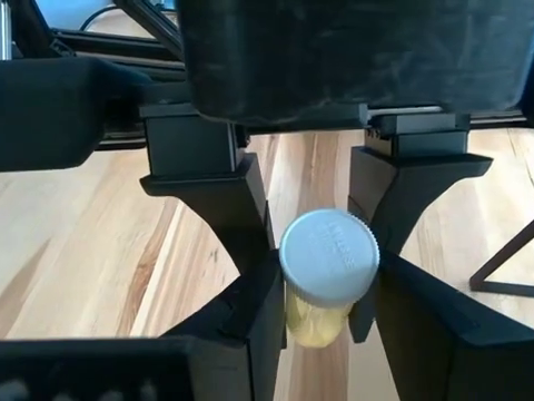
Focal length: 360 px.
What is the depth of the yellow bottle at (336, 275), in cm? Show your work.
True span ≈ 2.3 cm
Endpoints: (286, 281), (375, 272)
Span in the image = √((375 - 286)² + (281 - 272)²) = 89 px
Depth = focal length × true span / span in the image = 360 × 2.3 / 89 = 9.3 cm
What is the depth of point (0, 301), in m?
0.29
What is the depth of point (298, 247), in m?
0.10
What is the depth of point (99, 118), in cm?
8.4
